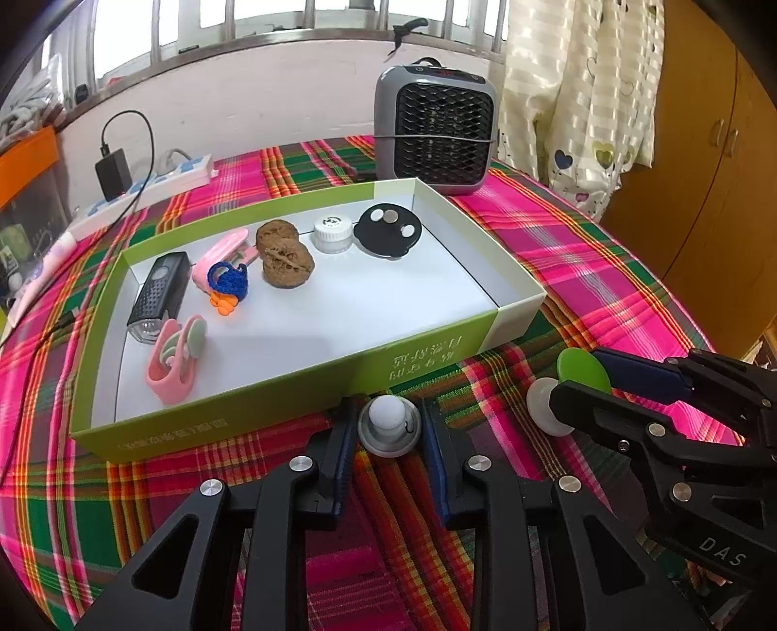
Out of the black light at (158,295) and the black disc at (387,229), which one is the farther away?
I'd go with the black disc.

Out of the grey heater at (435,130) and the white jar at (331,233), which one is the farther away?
I'd go with the grey heater.

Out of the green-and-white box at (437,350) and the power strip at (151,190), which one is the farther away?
I'd go with the power strip.

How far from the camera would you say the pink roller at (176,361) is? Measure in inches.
I'd estimate 4 inches.

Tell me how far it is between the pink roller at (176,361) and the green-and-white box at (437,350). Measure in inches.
Roughly 5 inches.

